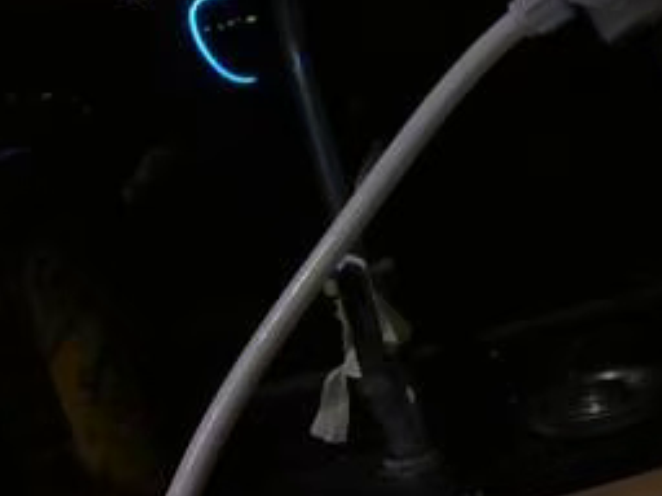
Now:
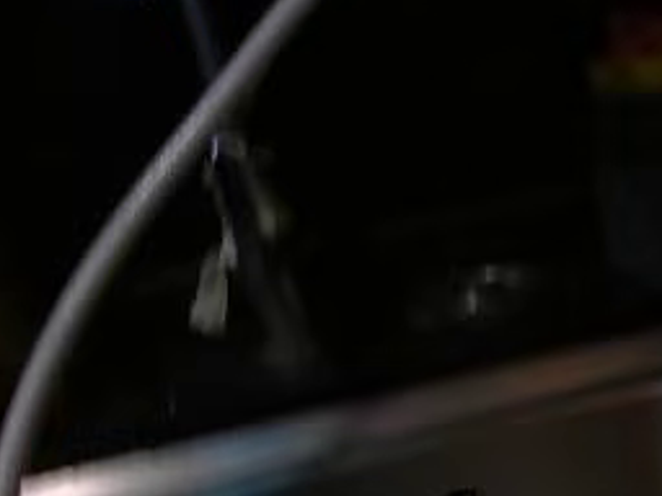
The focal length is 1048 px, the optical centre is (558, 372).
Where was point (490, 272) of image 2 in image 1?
[611, 377]
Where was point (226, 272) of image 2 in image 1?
[347, 381]
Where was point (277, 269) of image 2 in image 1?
[399, 378]
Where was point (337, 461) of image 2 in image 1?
out of view
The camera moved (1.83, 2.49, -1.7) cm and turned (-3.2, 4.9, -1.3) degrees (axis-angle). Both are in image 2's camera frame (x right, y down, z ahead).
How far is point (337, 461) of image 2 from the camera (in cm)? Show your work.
Same point in image 1: out of view, so can't triangulate
Depth by eye: about 49.1 cm
